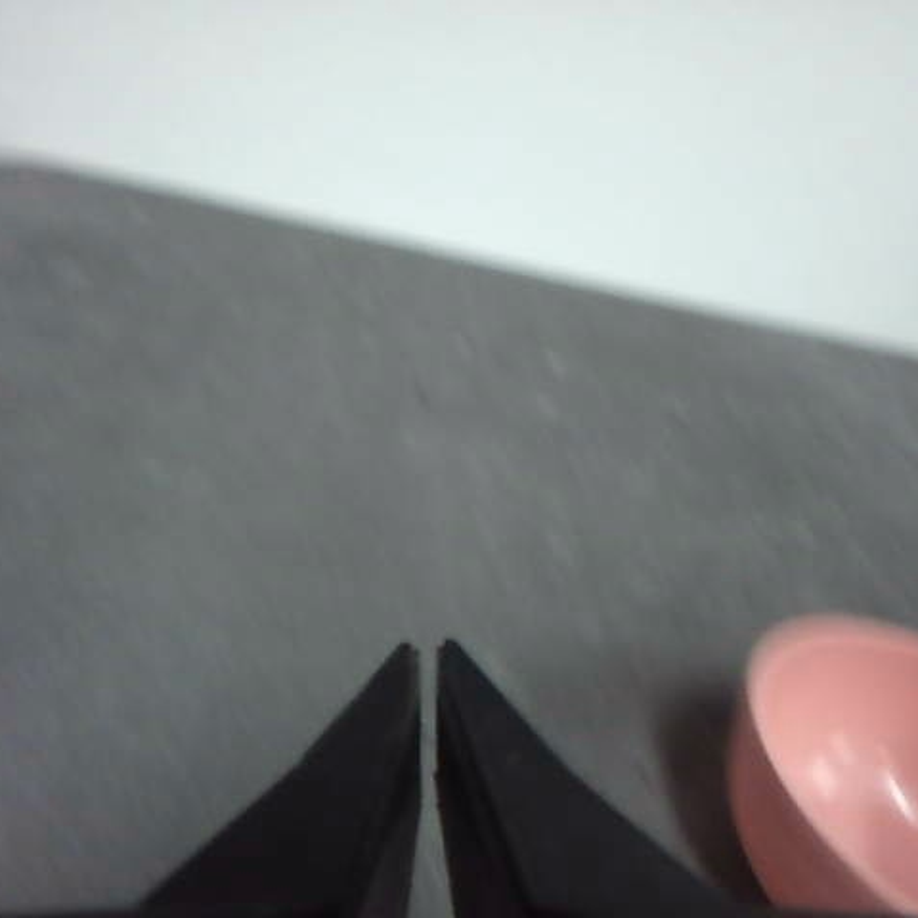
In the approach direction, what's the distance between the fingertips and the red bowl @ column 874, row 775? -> 12.7 centimetres.
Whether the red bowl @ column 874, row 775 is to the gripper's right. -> Yes.
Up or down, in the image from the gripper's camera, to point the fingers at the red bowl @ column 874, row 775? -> Down.
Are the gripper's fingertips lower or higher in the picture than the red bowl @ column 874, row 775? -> Higher.
